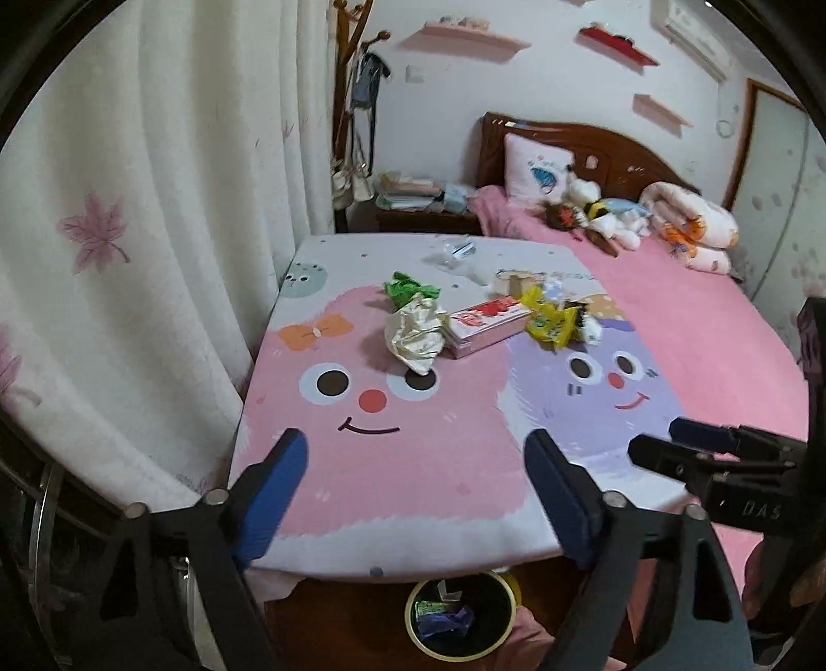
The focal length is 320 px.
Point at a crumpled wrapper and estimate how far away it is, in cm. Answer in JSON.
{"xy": [416, 335], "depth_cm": 39.4}
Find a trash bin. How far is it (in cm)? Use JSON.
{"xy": [461, 620], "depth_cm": 57.1}
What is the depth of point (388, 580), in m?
0.24
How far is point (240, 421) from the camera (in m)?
0.35
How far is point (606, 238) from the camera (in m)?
1.08
